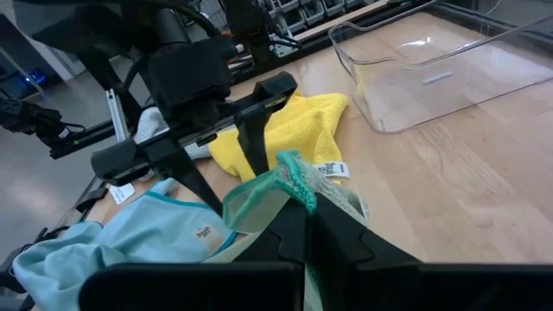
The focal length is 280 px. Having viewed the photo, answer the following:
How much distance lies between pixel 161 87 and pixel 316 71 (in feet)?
1.439

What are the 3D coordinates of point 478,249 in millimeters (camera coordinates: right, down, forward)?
(159, 73, 219)

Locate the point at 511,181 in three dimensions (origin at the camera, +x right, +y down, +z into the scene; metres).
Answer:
(0.210, 0.022, 0.249)

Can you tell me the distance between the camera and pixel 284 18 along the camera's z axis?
2.032 metres

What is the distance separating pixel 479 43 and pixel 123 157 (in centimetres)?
47.3

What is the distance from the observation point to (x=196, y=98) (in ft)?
0.661

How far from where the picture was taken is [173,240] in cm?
34.5

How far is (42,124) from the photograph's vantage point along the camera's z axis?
2.322ft

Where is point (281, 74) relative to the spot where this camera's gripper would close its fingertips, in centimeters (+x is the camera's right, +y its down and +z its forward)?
(-0.7, -9.4, 14.6)

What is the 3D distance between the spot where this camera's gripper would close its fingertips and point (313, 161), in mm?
243

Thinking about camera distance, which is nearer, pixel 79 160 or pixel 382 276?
pixel 382 276

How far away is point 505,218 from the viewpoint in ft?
0.751

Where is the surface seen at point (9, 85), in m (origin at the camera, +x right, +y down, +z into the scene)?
(-4.328, -1.166, 4.481)

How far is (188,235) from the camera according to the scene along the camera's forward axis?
344 mm

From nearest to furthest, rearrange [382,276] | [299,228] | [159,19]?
[382,276]
[299,228]
[159,19]

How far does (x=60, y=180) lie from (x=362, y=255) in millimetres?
3502

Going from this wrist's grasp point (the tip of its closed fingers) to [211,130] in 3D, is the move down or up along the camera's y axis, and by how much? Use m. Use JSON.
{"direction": "up", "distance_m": 0.042}

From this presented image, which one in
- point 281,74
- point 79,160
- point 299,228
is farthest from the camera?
point 79,160

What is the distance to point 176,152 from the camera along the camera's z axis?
0.220 meters

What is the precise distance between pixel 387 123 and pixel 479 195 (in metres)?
0.147

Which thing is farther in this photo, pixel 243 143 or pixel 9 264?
pixel 9 264

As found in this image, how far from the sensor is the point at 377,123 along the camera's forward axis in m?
0.378

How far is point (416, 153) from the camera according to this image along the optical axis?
0.315m

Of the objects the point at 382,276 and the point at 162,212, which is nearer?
the point at 382,276

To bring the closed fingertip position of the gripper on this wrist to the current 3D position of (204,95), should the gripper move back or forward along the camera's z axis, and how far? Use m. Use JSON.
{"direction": "forward", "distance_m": 0.092}

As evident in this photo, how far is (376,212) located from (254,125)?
0.486ft

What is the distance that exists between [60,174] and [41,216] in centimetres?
69.0
